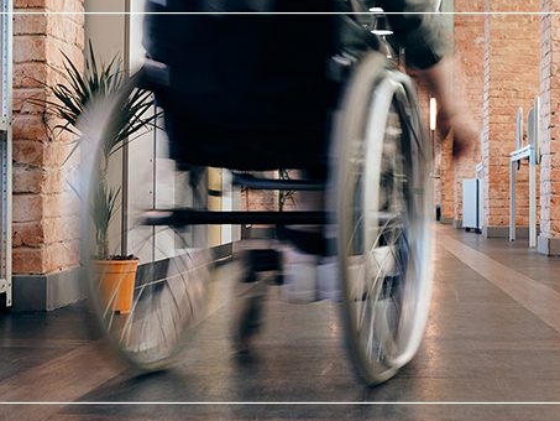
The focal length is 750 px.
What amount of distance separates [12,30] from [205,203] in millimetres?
1176

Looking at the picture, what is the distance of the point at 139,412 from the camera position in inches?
48.7

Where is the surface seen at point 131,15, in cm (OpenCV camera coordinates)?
(-54, -72, 280)

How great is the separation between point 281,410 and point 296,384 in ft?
0.57

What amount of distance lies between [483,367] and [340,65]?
0.69 meters

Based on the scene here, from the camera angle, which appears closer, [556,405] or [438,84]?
[556,405]

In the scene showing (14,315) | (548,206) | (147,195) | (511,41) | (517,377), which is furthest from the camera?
(511,41)

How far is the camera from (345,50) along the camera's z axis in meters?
1.41

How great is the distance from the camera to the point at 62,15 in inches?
104

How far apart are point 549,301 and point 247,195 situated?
3.68 ft

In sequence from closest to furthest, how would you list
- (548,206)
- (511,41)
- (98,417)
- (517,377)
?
(98,417) < (517,377) < (548,206) < (511,41)

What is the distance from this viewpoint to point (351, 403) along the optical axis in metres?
1.27

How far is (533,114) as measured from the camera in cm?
573

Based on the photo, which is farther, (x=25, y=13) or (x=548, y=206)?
(x=548, y=206)

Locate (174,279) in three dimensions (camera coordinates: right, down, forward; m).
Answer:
(-0.26, 0.17, 1.86)

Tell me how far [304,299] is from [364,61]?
56 centimetres

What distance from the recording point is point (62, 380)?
1.47 m

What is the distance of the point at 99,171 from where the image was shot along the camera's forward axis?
1445mm

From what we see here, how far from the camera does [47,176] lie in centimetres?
255

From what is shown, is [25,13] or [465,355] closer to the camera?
[465,355]

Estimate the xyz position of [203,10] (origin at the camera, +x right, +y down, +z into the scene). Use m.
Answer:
(-0.14, -0.37, 1.39)

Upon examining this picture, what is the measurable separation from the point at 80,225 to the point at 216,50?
1.36 ft

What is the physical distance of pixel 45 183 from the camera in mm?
2532
